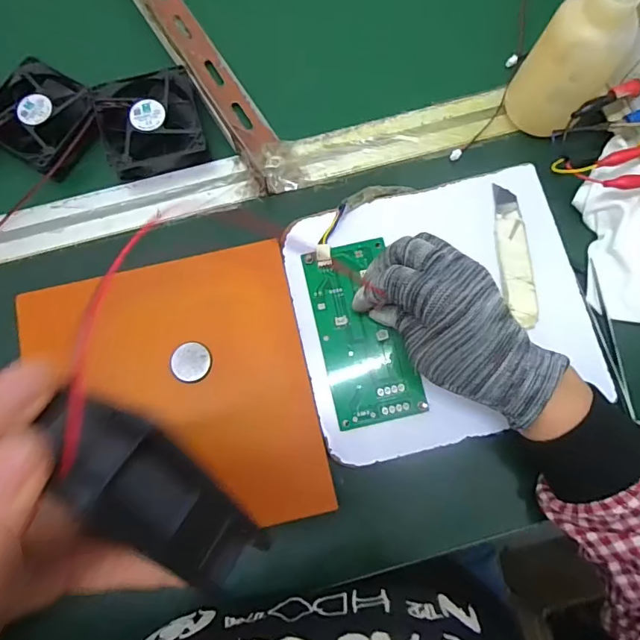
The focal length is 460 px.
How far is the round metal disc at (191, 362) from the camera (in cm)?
33.1
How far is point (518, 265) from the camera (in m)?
0.35
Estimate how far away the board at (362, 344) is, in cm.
34.0
